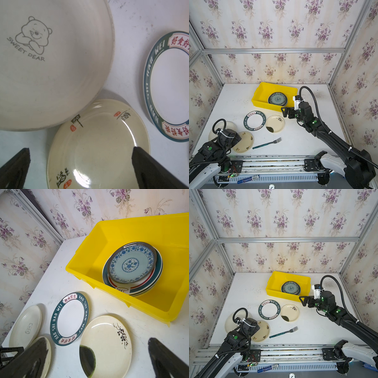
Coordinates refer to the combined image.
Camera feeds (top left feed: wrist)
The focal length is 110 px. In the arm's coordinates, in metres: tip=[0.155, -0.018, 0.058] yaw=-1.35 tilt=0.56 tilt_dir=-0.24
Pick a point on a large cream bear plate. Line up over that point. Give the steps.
Large cream bear plate: pixel (14, 65)
Spot straight below the gripper: (71, 136)
Gap right in the picture ≈ -0.068 m
Gap up in the picture ≈ 0.084 m
Picture right, in the arm's axes = (cos(yaw), sin(yaw)) = (cos(-1.35), sin(-1.35)) = (0.219, -0.976)
Picture up, in the arm's axes = (-sin(yaw), cos(yaw)) = (0.976, 0.219)
Move = gap right × picture right + gap up × picture up = -0.068 × (0.219, -0.976) + 0.084 × (0.976, 0.219) = (0.067, 0.085) m
Target = tip + move = (0.155, -0.018) + (0.067, 0.085) = (0.222, 0.067) m
Length of the move = √(0.067² + 0.085²) = 0.108 m
Lined up before moving (within 0.02 m)? 0.108 ≥ 0.02, so no
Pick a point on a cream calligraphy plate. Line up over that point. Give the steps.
Cream calligraphy plate: pixel (96, 143)
Spot straight below the gripper: (71, 136)
Gap right in the picture ≈ 0.037 m
Gap up in the picture ≈ -0.016 m
Picture right, in the arm's axes = (cos(yaw), sin(yaw)) = (cos(-1.35), sin(-1.35)) = (0.219, -0.976)
Picture up, in the arm's axes = (-sin(yaw), cos(yaw)) = (0.976, 0.219)
Move = gap right × picture right + gap up × picture up = 0.037 × (0.219, -0.976) + (-0.016) × (0.976, 0.219) = (-0.008, -0.040) m
Target = tip + move = (0.155, -0.018) + (-0.008, -0.040) = (0.147, -0.058) m
Length of the move = √((-0.008)² + (-0.040)²) = 0.041 m
Lined up before moving (within 0.02 m)? 0.041 ≥ 0.02, so no
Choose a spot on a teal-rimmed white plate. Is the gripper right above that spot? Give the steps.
Teal-rimmed white plate: pixel (175, 85)
Spot straight below the gripper: (71, 136)
Gap right in the picture ≈ 0.203 m
Gap up in the picture ≈ 0.068 m
Picture right, in the arm's axes = (cos(yaw), sin(yaw)) = (cos(-1.35), sin(-1.35)) = (0.219, -0.976)
Picture up, in the arm's axes = (-sin(yaw), cos(yaw)) = (0.976, 0.219)
Move = gap right × picture right + gap up × picture up = 0.203 × (0.219, -0.976) + 0.068 × (0.976, 0.219) = (0.111, -0.183) m
Target = tip + move = (0.155, -0.018) + (0.111, -0.183) = (0.266, -0.201) m
Length of the move = √(0.111² + (-0.183)²) = 0.214 m
Lined up (within 0.02 m)? 0.214 ≥ 0.02, so no
